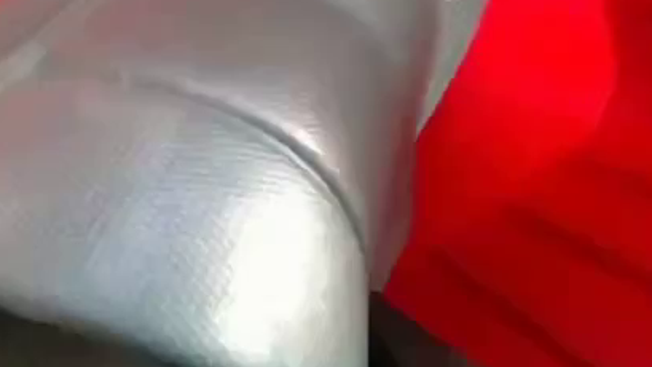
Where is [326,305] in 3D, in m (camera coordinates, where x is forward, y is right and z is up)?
(0.071, 0.000, -0.017)

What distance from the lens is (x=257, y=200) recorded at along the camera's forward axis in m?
0.073

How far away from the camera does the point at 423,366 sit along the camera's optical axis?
0.233 feet

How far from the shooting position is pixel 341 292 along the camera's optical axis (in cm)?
7.3

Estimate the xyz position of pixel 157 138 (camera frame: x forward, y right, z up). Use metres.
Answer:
(0.074, -0.024, 0.006)

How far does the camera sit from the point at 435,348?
77 mm

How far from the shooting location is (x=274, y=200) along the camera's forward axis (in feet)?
0.241

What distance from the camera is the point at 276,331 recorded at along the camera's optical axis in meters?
0.065

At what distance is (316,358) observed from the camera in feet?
0.221

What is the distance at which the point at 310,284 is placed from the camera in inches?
2.76

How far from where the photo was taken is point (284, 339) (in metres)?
0.066

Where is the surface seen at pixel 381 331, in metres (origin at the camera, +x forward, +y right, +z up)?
(0.085, 0.009, -0.025)
